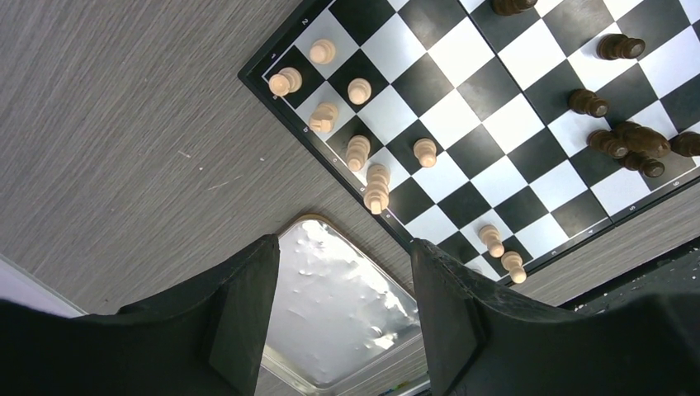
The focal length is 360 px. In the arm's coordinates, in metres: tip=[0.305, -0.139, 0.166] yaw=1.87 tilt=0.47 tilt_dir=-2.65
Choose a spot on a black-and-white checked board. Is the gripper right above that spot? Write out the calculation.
Black-and-white checked board: at (475, 74)
Spot straight below the gripper: (358, 171)
Gap right in the image ~ 0.076 m
Gap up in the image ~ 0.058 m
Image right, in the arm's axes = (cos(yaw), sin(yaw)) = (cos(1.87), sin(1.87)) = (-0.295, 0.956)
Image up, in the arm's axes = (-sin(yaw), cos(yaw)) = (-0.956, -0.295)
Move = gap right * image right + gap up * image up = 0.076 * (-0.295, 0.956) + 0.058 * (-0.956, -0.295) = (-0.078, 0.056) m
Target = tip + move = (0.305, -0.139) + (-0.078, 0.056) = (0.227, -0.083) m
Distance to move = sqrt((-0.078)**2 + 0.056**2) = 0.096 m
Lined up (within 0.02 m)? 0.096 >= 0.02, so no
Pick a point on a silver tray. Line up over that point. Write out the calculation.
Silver tray: at (343, 330)
Spot straight below the gripper: (358, 171)
Gap right in the image ~ -0.018 m
Gap up in the image ~ -0.197 m
Image right, in the arm's axes = (cos(yaw), sin(yaw)) = (cos(1.87), sin(1.87)) = (-0.295, 0.956)
Image up, in the arm's axes = (-sin(yaw), cos(yaw)) = (-0.956, -0.295)
Move = gap right * image right + gap up * image up = -0.018 * (-0.295, 0.956) + (-0.197) * (-0.956, -0.295) = (0.194, 0.041) m
Target = tip + move = (0.305, -0.139) + (0.194, 0.041) = (0.499, -0.098) m
Distance to move = sqrt(0.194**2 + 0.041**2) = 0.198 m
Already lined up (within 0.02 m)? 0.198 >= 0.02, so no
